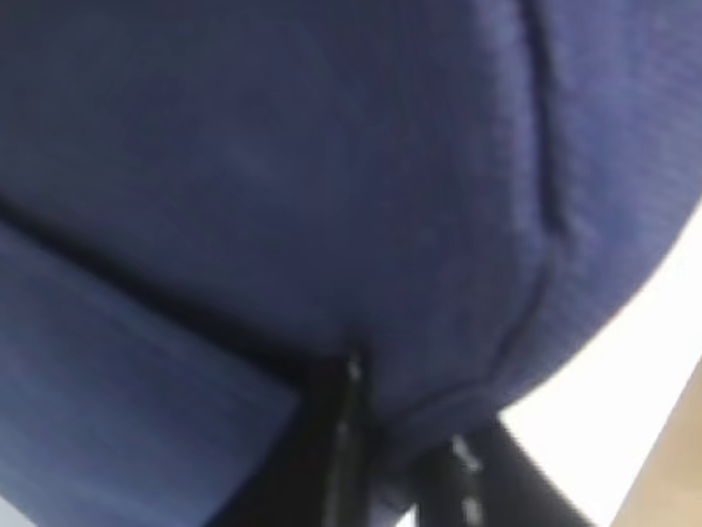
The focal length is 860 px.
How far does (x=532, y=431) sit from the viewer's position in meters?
0.270

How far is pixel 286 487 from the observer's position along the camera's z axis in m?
0.093

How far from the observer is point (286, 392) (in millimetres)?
119

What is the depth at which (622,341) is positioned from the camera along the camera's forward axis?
0.299 metres

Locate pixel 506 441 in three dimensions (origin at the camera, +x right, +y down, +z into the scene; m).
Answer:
(0.018, 0.021, 0.103)

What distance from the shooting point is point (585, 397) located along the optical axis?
28.3 cm

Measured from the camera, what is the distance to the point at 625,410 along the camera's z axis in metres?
0.286

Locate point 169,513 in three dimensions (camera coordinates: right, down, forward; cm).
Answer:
(-2.9, 4.0, 14.4)

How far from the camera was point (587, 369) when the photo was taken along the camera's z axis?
0.289 metres

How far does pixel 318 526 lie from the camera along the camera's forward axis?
8.8 cm

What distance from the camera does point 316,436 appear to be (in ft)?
0.326
